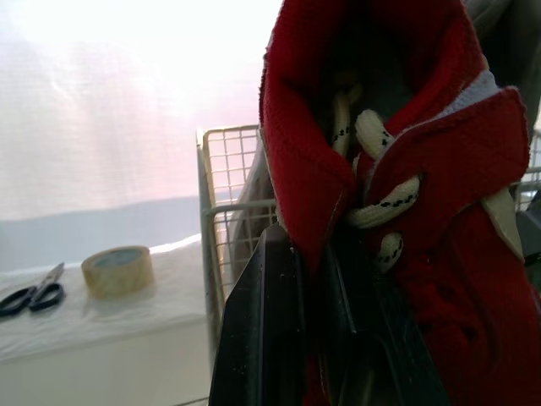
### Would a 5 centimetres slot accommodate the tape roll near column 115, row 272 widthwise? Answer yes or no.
No

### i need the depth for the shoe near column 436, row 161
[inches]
2.9 inches

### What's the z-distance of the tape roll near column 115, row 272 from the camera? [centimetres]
50.3 centimetres

